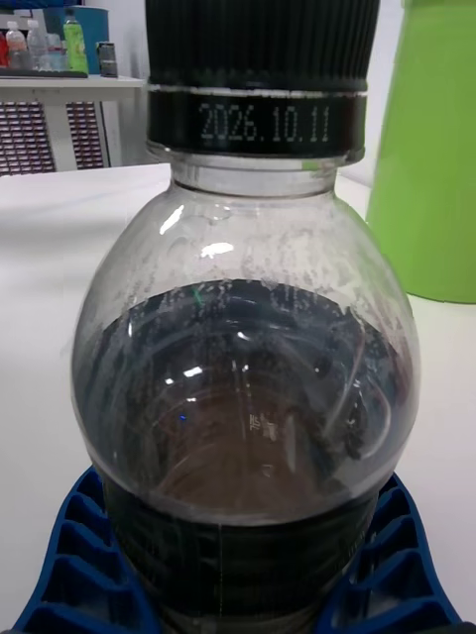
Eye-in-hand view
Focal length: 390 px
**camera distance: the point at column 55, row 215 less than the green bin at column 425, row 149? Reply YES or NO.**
NO

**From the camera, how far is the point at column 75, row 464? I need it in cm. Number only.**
20

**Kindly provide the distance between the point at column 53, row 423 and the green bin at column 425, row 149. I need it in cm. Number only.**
33

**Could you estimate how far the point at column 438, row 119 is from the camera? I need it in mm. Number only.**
292

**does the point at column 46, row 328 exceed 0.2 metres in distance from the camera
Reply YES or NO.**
YES

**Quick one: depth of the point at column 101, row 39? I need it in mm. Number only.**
1387

